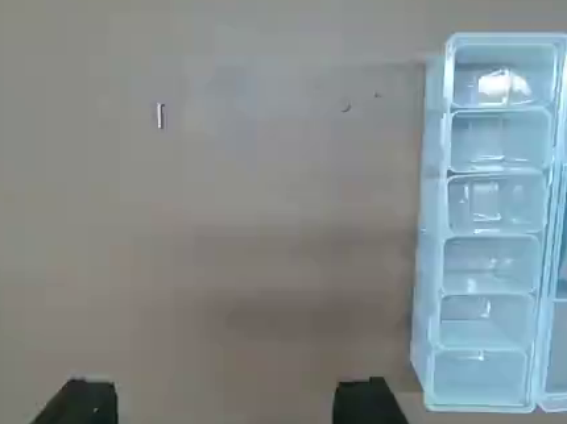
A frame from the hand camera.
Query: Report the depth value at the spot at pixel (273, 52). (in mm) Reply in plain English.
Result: The spot at pixel (273, 52) appears at a camera distance of 546mm.
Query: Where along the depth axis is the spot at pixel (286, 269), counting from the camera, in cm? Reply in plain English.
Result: The spot at pixel (286, 269) sits 58.0cm from the camera.
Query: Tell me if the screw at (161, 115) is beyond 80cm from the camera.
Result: no
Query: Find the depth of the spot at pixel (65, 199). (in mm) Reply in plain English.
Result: The distance from the camera to the spot at pixel (65, 199) is 567mm.
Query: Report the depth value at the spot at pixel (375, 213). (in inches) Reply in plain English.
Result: The distance between the lens and the spot at pixel (375, 213) is 22.5in.
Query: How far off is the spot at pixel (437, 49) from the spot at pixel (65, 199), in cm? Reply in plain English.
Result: The distance from the spot at pixel (65, 199) to the spot at pixel (437, 49) is 43.7cm.
